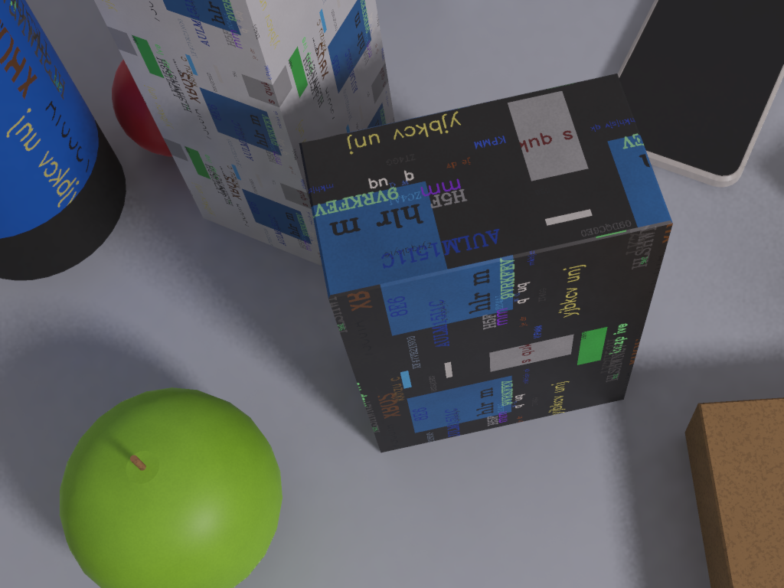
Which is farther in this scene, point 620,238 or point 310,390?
point 310,390

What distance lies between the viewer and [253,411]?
1.522 ft

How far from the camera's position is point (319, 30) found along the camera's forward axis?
385mm

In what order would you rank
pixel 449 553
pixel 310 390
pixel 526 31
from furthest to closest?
pixel 526 31
pixel 310 390
pixel 449 553

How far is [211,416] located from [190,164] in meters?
0.12

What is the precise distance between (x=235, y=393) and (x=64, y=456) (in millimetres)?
79

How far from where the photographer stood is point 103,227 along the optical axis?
50.5 centimetres

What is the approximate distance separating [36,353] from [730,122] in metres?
0.34

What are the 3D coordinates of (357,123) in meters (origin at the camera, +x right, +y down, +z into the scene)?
(-0.015, -0.073, 0.453)

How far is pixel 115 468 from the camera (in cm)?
37.7

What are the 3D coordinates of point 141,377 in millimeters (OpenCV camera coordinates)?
(-113, 38, 476)

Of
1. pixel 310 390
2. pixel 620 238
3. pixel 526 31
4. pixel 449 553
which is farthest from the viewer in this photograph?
pixel 526 31

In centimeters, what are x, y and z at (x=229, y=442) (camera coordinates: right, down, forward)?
(-6.0, 5.4, 38.7)

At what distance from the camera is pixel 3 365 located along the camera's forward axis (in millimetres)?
486

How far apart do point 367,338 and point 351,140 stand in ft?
0.21

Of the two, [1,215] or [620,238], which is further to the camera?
[1,215]

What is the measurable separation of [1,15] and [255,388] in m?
0.18

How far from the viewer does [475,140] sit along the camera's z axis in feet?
1.10

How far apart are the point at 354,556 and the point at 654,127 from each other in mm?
241

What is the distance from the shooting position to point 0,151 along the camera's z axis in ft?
1.39

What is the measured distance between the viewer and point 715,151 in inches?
19.29

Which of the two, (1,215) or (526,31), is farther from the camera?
(526,31)

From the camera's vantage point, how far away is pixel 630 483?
1.423 ft
